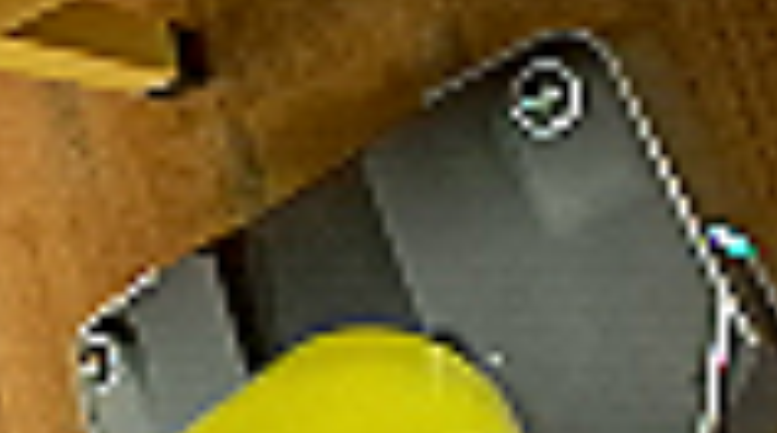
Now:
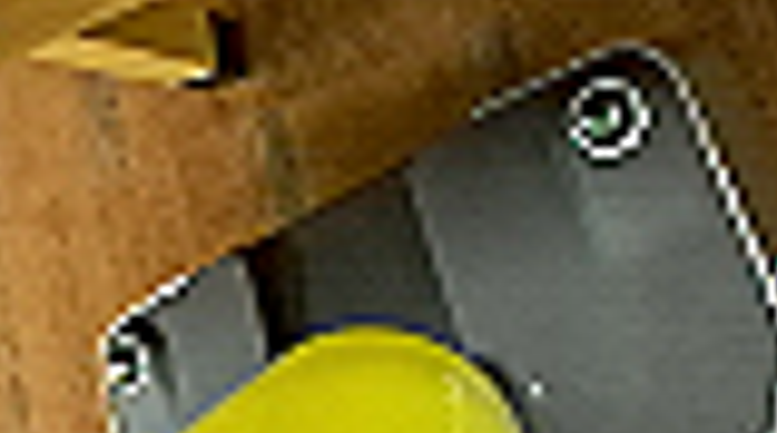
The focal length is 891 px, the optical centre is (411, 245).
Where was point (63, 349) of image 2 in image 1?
[36, 359]
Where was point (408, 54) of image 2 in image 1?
[362, 55]
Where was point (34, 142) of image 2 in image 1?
[2, 159]
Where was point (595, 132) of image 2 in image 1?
[536, 112]
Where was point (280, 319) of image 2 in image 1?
[250, 311]
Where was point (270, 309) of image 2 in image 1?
[240, 301]
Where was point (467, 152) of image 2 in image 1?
[418, 138]
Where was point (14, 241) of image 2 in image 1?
out of view
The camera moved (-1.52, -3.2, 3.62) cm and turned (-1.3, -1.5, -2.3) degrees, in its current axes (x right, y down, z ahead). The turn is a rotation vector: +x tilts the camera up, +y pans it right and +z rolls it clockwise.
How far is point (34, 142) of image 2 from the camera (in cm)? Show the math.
Match in image 1: (2, 159)
Lens distortion: small
Corrected for the turn = (2, 159) rotated by (1.3, 1.5, 2.3) degrees = (33, 124)
Parallax in y = 124 − 142 = -18 px
Pixels from centre = 124 − 245 = -121 px
Depth = (focal length × move down − pixels from centre × move ahead) / parallax = (891 × (-3.2) − (-121) × 3.62) / (-18) = (-2851.2 − (-438.02)) / (-18) = -2413.18 / (-18) = 134.1 cm
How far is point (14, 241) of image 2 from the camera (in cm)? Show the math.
Match in image 1: out of view, so can't triangulate
Depth ≈ 139.9 cm
